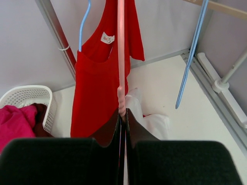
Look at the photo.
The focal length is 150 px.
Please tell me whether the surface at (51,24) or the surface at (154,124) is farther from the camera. The more distant is the surface at (154,124).
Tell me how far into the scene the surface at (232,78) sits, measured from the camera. It's roughly 0.569 meters from the lens.
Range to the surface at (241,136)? Looks like 0.526 meters.
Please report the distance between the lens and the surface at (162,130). Depth: 0.554 meters.
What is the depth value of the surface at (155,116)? Maybe 0.584 meters.
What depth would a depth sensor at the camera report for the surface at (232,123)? Roughly 0.552 meters from the viewpoint.
